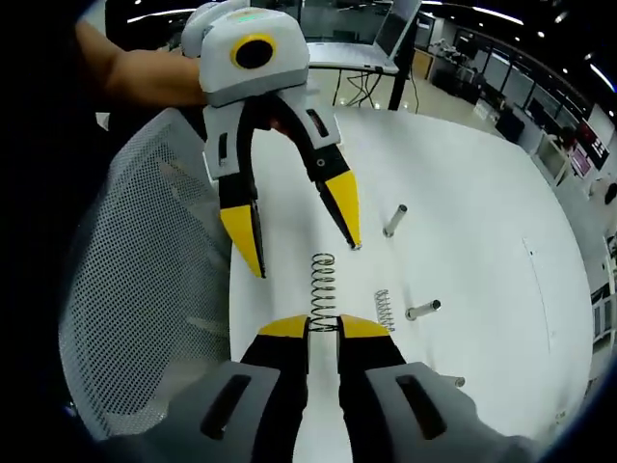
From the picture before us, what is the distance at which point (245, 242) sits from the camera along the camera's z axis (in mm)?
123

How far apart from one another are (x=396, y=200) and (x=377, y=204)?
0.04m

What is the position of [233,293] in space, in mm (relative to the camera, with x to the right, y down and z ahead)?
(-99, 78, 224)

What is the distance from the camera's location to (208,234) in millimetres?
275

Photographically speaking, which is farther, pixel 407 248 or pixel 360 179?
pixel 360 179

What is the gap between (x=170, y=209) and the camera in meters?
0.20

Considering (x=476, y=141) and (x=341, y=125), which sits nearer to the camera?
(x=341, y=125)

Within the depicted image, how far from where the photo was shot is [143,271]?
0.16 metres

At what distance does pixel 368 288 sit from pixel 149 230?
10.42 inches

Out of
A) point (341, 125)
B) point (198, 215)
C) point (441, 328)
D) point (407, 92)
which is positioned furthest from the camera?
point (407, 92)

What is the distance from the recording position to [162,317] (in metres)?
0.16

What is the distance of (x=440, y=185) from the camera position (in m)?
0.34

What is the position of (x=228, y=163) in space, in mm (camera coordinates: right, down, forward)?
(-57, -43, 120)

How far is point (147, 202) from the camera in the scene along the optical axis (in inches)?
6.73

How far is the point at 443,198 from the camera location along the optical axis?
12.64 inches

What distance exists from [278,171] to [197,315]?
10.09 inches

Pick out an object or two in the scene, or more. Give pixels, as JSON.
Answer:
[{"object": "spring", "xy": [324, 286]}]

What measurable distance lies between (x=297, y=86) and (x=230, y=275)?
8.62 inches
